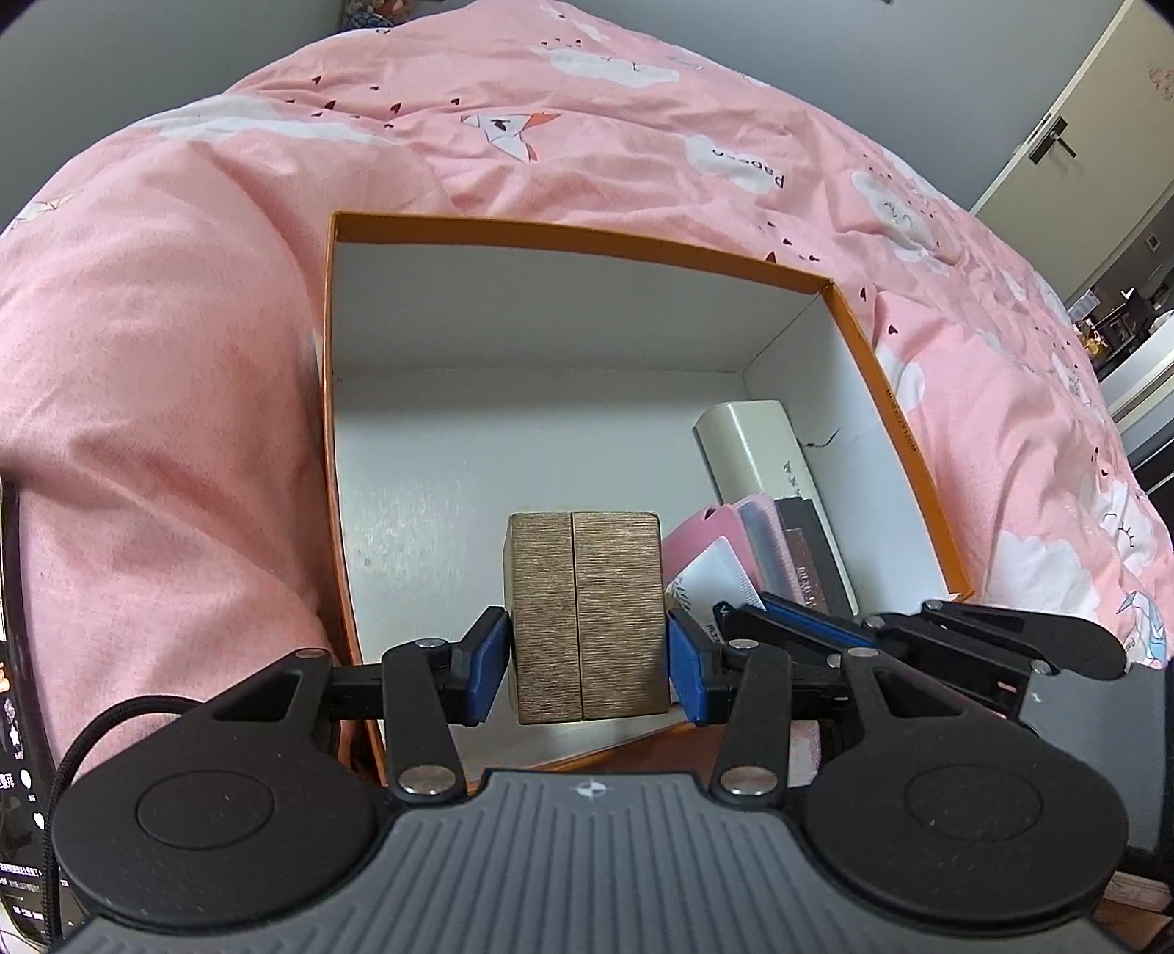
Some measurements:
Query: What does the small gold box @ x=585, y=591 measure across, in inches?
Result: 1.6 inches
